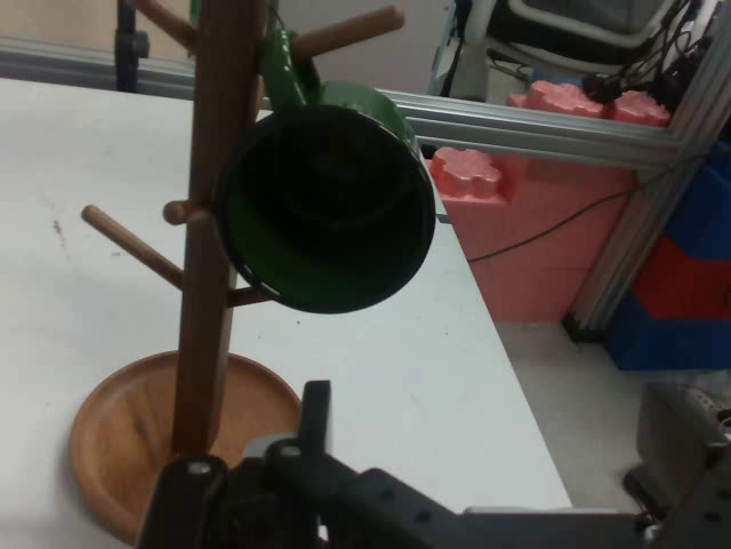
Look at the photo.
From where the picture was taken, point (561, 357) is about 1468 mm away.
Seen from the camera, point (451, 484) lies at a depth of 470 mm.
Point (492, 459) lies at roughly 495 mm from the camera.
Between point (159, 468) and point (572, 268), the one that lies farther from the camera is point (572, 268).
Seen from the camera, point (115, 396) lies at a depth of 451 mm.
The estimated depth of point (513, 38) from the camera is 1673 mm.
